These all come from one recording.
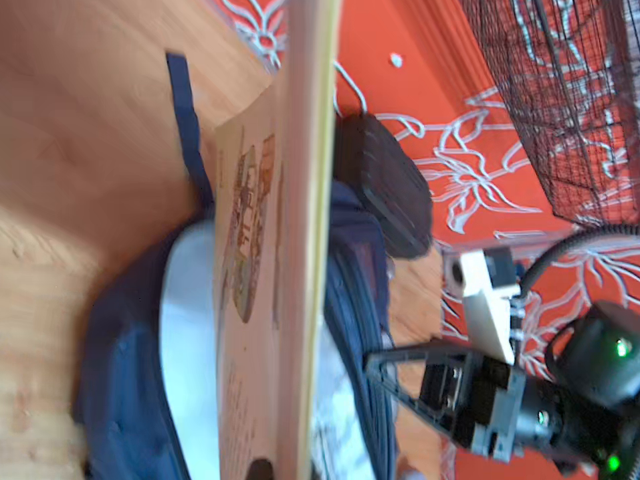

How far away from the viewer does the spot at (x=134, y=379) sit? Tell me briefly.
Depth: 29.0 centimeters.
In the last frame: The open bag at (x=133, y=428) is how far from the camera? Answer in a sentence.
I'd estimate 28.8 centimeters.
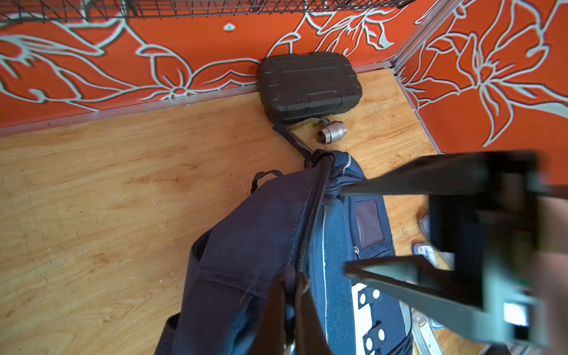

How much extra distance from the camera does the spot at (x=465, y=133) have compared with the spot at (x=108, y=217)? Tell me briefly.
Around 24.4 centimeters, I think.
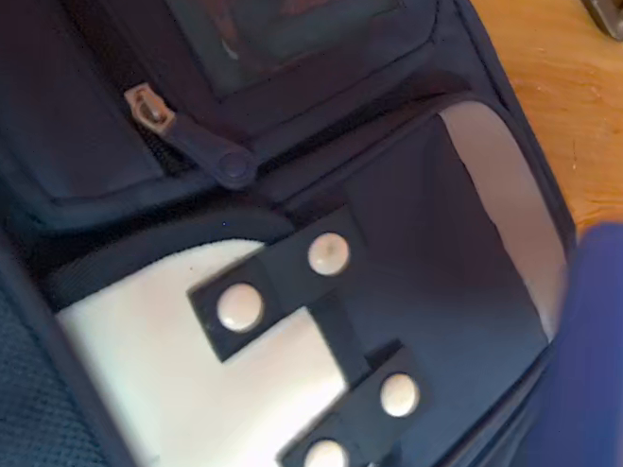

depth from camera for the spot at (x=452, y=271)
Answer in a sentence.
It's about 26.4 centimeters away.
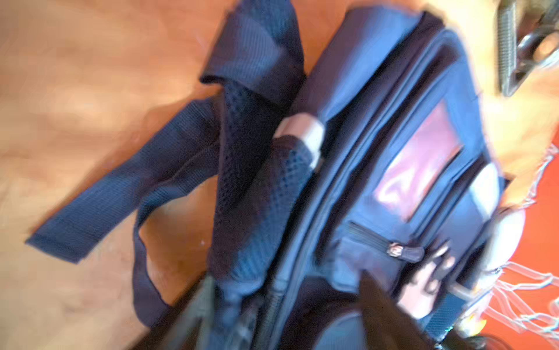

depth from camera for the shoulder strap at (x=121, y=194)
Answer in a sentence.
That's 11.5 centimeters.
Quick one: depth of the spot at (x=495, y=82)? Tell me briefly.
Close to 26.1 centimeters.
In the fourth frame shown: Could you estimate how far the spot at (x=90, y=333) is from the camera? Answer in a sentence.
Its depth is about 13.2 centimeters.
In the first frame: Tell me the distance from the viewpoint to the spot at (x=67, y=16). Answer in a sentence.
It's roughly 35.7 centimeters from the lens.
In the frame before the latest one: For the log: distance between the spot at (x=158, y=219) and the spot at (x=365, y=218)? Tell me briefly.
Looks like 6.8 centimeters.
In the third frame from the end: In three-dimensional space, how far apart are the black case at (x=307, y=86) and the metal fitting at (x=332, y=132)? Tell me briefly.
About 11.4 centimeters, straight-line.
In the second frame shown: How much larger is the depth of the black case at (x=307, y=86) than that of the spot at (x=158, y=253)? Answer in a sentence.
My estimate is 10.8 centimeters.
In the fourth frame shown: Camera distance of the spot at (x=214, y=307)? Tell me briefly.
Roughly 9.5 centimeters.
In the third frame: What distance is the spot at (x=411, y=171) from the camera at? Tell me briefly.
26.0 centimeters from the camera.
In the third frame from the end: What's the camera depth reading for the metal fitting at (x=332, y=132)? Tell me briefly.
Close to 47.0 centimeters.
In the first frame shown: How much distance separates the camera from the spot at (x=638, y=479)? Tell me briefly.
35.2 centimeters from the camera.
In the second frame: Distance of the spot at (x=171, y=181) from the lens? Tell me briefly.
About 38.7 centimeters from the camera.
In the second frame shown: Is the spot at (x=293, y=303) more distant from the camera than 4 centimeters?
Yes
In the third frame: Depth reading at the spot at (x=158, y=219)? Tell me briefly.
Roughly 23.3 centimeters from the viewpoint.
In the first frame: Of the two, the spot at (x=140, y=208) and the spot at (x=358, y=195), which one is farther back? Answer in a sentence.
The spot at (x=358, y=195) is more distant.
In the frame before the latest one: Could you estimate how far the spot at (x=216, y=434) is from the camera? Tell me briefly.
Close to 22.6 centimeters.
